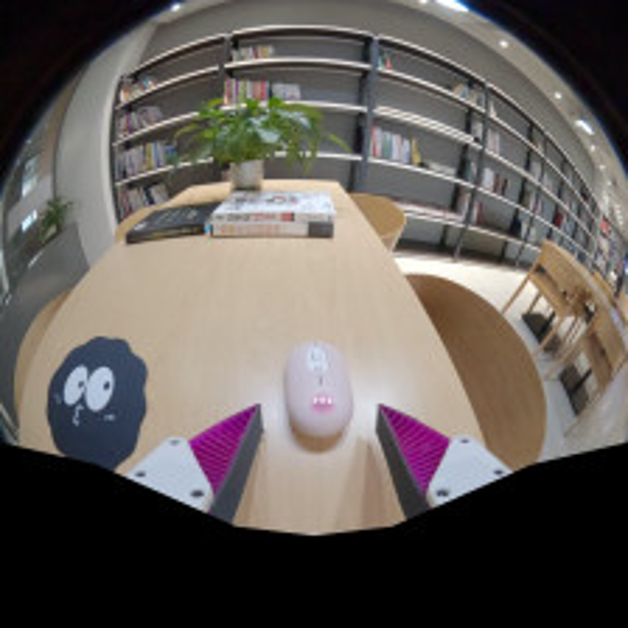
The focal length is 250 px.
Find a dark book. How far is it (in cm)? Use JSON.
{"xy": [192, 220], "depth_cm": 49.7}
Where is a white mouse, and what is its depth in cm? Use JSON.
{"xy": [318, 396], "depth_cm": 19.0}
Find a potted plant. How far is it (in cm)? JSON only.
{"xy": [245, 133], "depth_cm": 47.1}
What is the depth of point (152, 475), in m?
0.06
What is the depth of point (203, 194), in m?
0.79
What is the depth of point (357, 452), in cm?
18.8
